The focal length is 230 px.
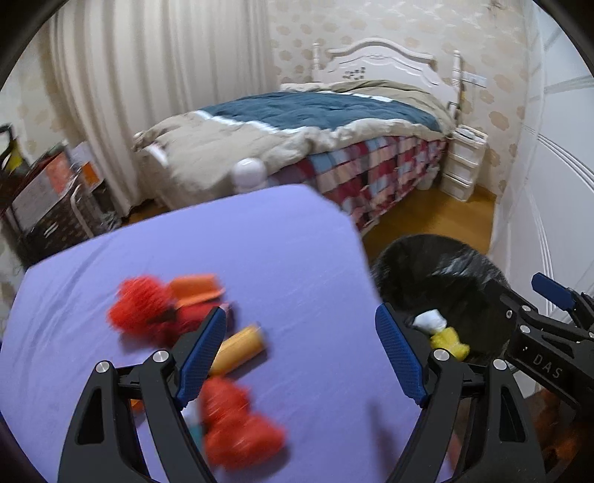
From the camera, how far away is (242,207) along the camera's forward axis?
0.33m

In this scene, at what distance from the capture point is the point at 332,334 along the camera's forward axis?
183mm

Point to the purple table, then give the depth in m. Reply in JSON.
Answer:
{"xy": [260, 253], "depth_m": 0.261}

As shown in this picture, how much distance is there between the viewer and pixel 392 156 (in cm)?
81.4

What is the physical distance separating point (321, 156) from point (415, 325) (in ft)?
1.47

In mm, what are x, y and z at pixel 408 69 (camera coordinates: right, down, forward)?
(950, -1581, 1343)

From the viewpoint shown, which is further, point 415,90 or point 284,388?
point 415,90

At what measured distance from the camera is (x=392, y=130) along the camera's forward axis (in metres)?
0.72

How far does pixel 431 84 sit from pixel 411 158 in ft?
3.76

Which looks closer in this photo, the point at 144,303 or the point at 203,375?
the point at 203,375

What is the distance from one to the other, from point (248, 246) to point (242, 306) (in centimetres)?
8.5

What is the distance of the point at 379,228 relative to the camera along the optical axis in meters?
1.27

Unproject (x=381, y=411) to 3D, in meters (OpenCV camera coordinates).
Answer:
(0.061, 0.120, 0.130)

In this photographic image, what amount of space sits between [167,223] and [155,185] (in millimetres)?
1453

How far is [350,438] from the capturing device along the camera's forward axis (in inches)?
4.65

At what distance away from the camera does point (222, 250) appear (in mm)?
270

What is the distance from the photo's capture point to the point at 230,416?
11.3 centimetres

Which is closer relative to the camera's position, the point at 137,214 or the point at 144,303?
the point at 144,303
